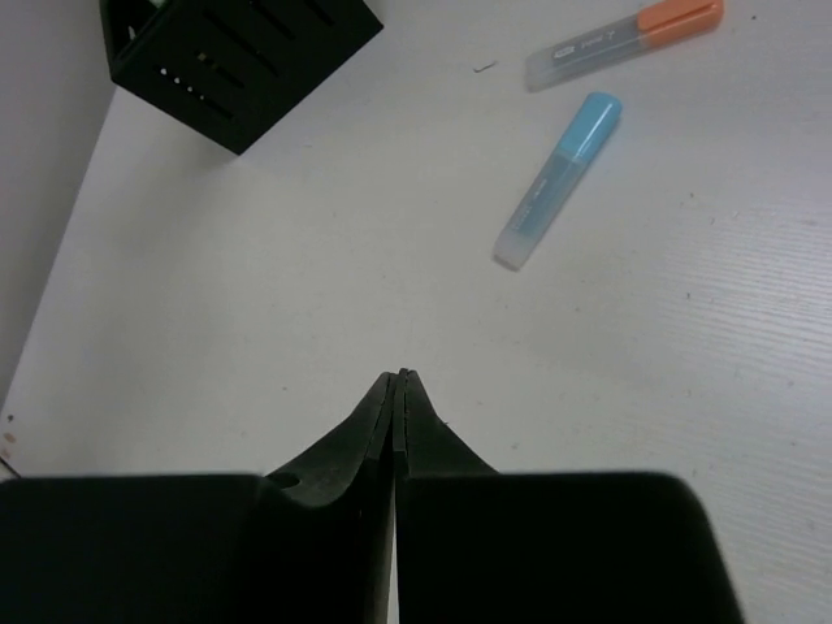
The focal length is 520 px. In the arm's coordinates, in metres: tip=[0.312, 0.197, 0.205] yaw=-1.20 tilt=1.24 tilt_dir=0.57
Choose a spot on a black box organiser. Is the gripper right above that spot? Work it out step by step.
Black box organiser: at (226, 65)
Spot straight below the gripper: (566, 432)
Gap right in the image ≈ -0.225 m
Gap up in the image ≈ 0.300 m
Image right, in the arm's axes = (cos(yaw), sin(yaw)) = (cos(-1.20), sin(-1.20)) = (0.362, -0.932)
Image up, in the arm's axes = (-sin(yaw), cos(yaw)) = (0.932, 0.362)
Move = gap right · image right + gap up · image up = -0.225 · (0.362, -0.932) + 0.300 · (0.932, 0.362) = (0.198, 0.318) m
New position = tip + move = (0.312, 0.197) + (0.198, 0.318) = (0.510, 0.515) m
Distance to move = √(0.198² + 0.318²) = 0.375 m
Lined up (within 0.02 m)? 0.375 ≥ 0.02, so no
